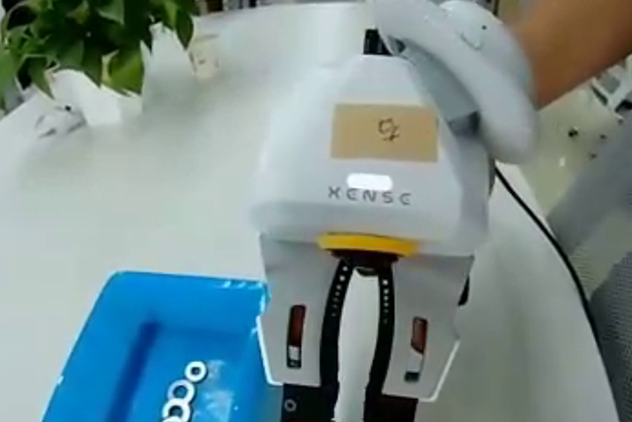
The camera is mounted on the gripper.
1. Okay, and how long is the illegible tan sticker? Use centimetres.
2.5
